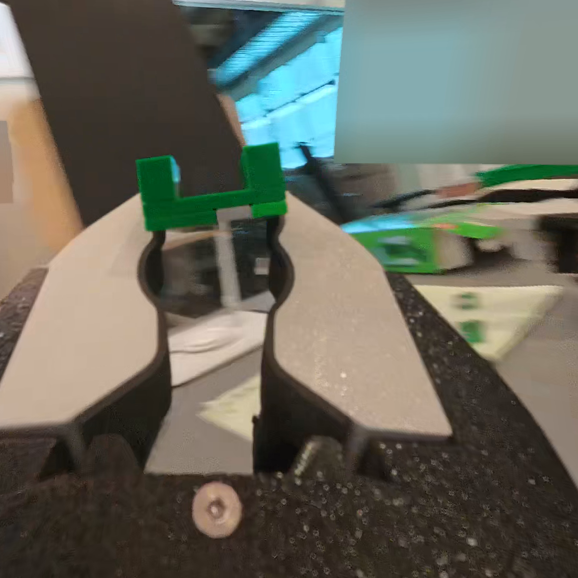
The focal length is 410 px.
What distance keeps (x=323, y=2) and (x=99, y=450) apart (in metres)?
4.483

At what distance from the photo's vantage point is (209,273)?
140.93 inches

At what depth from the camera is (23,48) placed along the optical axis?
17.33 inches

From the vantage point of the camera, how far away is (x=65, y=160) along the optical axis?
1.462 feet

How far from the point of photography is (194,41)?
2.003 feet

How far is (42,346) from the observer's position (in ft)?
0.230

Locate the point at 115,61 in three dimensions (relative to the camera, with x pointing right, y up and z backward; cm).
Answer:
(-24.8, 32.9, -51.7)

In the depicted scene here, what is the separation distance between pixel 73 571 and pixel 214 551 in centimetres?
1.5

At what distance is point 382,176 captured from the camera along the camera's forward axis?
467.0 cm

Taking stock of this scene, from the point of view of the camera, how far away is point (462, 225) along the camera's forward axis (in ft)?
2.089

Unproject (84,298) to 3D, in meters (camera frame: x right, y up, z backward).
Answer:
(-0.042, -0.002, -0.080)

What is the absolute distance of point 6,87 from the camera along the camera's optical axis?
2980 millimetres

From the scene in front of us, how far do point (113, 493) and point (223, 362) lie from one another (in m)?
0.454

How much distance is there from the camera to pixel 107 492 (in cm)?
5.2

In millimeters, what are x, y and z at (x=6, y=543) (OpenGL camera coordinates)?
(-32, -29, -46)
